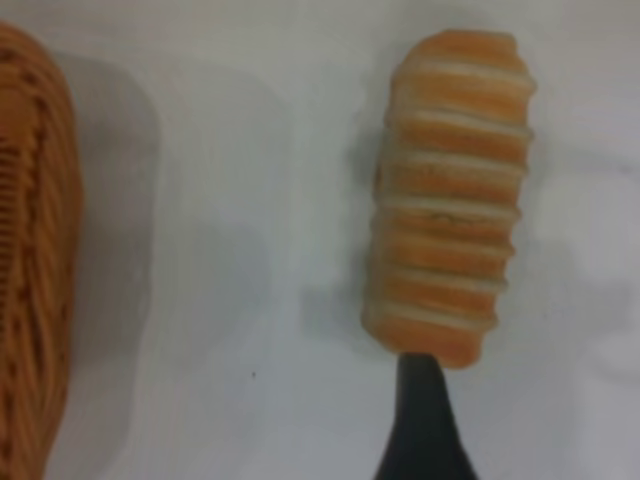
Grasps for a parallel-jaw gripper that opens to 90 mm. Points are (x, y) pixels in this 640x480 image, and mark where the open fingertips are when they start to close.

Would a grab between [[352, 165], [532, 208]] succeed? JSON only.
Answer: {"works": true}

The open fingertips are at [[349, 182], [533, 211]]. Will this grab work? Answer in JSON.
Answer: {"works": true}

